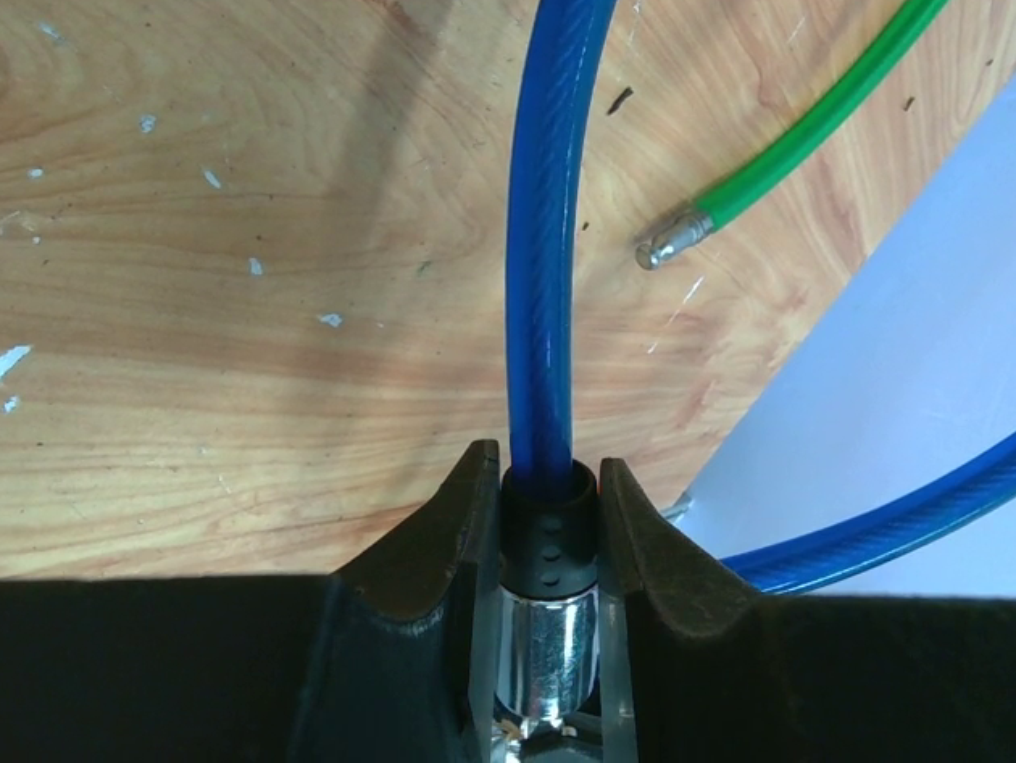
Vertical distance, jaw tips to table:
5.7 cm
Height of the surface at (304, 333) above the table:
0.0 cm
